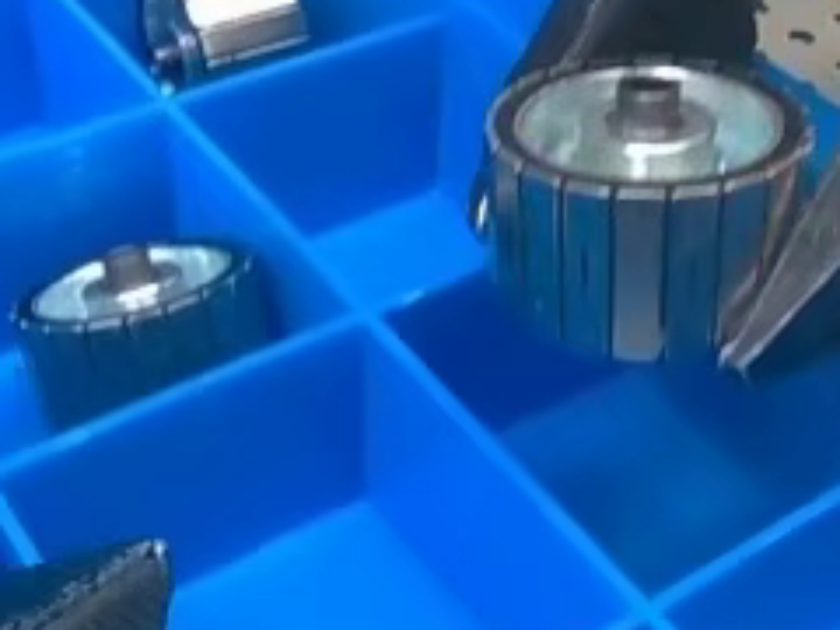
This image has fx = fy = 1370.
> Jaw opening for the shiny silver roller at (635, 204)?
3.6 centimetres.
